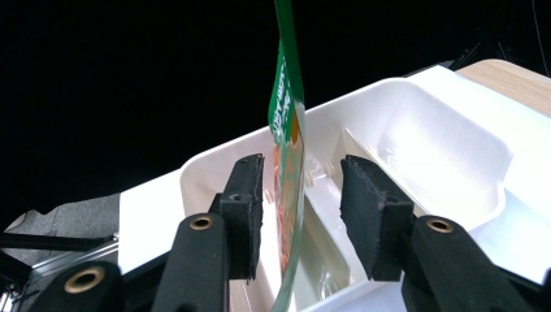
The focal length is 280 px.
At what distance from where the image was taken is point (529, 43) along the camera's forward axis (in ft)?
3.558

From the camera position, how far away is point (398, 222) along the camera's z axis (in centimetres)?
7.2

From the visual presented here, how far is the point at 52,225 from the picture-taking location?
132.8 centimetres

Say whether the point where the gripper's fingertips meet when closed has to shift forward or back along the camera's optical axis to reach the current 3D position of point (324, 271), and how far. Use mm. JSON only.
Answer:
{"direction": "forward", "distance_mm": 117}

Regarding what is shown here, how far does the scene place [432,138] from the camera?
0.861 ft

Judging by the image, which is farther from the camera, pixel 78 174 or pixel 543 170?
pixel 78 174

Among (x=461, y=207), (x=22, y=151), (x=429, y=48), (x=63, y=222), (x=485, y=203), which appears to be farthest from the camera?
(x=63, y=222)

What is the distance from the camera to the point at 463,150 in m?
0.233

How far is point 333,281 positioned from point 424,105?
0.175 metres

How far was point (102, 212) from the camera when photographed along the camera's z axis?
1.323 meters

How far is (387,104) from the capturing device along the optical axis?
0.287 metres

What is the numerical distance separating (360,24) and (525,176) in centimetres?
90.8

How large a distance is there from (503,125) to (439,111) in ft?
0.474

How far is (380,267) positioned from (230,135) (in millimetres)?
1043

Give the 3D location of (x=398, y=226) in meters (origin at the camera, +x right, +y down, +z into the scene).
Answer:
(0.032, 0.018, 0.073)

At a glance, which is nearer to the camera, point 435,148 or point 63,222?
point 435,148

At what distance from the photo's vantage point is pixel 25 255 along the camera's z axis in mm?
1206

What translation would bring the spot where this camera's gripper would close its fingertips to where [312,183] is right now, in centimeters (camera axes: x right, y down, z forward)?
(3.3, 2.5, 20.4)

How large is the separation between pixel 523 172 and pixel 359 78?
98.7 centimetres

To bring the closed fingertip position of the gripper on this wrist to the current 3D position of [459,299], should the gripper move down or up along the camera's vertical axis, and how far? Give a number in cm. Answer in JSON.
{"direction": "down", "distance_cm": 1.8}

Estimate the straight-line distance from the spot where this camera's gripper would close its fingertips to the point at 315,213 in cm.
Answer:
11.8

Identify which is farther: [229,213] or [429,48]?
[429,48]

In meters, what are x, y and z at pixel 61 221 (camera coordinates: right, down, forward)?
(-1.016, 0.314, 1.334)

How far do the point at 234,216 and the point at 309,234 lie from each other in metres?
0.185

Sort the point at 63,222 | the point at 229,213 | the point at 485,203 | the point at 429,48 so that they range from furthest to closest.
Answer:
1. the point at 63,222
2. the point at 429,48
3. the point at 485,203
4. the point at 229,213

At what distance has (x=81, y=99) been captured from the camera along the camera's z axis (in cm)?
85.9

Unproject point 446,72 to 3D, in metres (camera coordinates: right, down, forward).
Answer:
(0.254, -0.124, 0.416)
